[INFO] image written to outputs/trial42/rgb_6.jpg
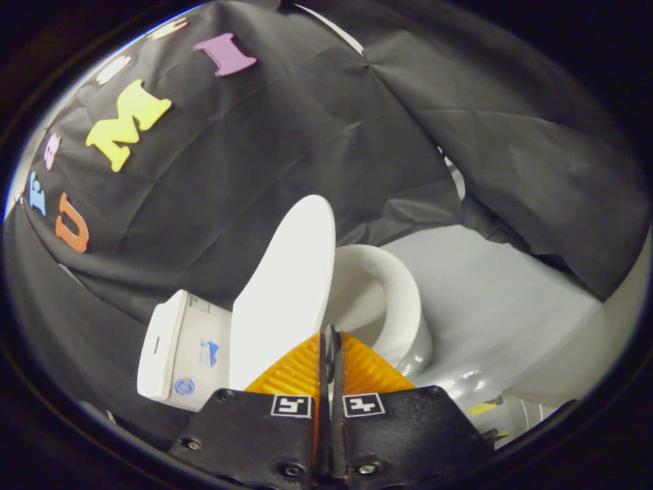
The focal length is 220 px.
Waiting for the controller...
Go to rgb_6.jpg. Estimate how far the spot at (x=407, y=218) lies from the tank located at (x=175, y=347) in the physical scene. 104 cm
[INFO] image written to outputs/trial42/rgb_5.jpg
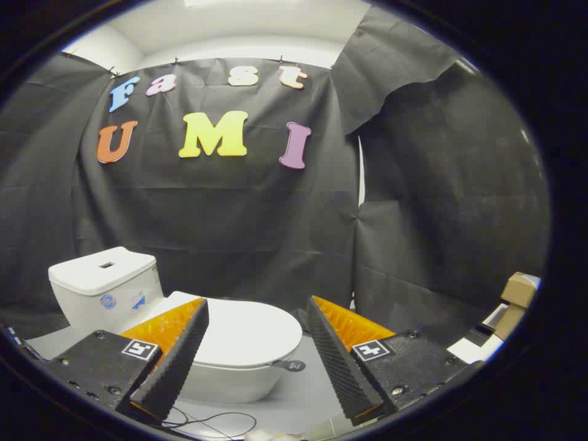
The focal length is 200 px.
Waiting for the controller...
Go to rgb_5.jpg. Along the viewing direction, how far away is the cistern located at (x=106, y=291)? 26 cm
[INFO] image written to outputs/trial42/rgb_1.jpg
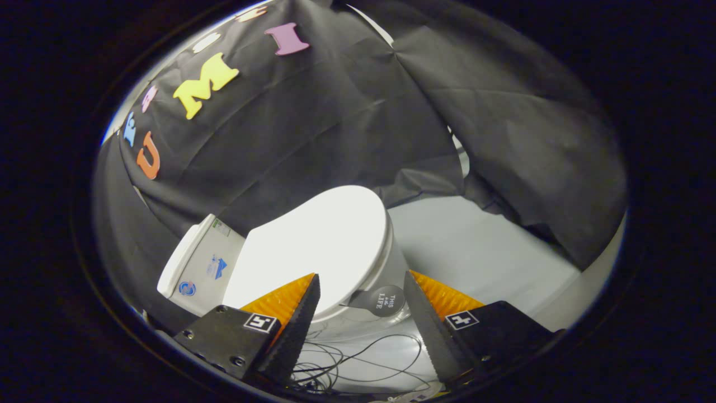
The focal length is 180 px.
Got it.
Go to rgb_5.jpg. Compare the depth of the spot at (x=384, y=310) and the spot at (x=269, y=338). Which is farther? the spot at (x=384, y=310)
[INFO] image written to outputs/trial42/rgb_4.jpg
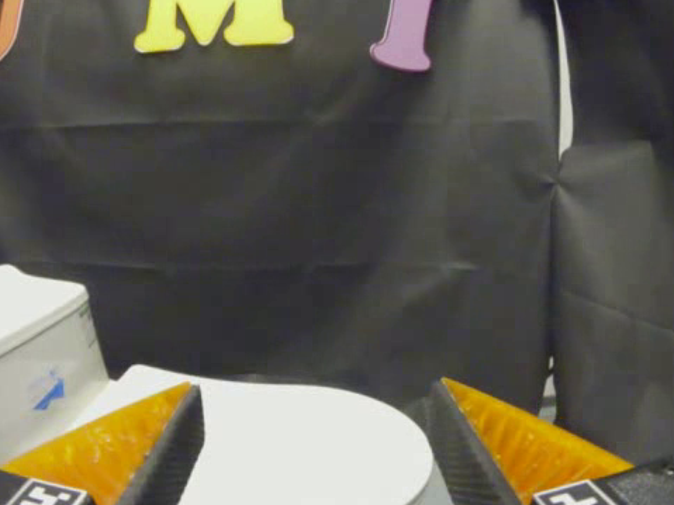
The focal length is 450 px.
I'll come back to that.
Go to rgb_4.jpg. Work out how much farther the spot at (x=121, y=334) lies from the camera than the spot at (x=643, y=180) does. 45 cm
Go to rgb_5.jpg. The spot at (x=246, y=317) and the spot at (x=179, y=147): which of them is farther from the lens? the spot at (x=179, y=147)
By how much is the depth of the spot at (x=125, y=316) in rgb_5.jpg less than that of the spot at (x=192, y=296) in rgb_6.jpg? 21 cm
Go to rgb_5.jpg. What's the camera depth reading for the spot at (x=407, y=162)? 65 cm
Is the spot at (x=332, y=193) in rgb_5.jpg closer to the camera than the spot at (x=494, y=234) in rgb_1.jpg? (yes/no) no
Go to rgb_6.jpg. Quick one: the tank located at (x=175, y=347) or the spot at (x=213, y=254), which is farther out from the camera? the spot at (x=213, y=254)
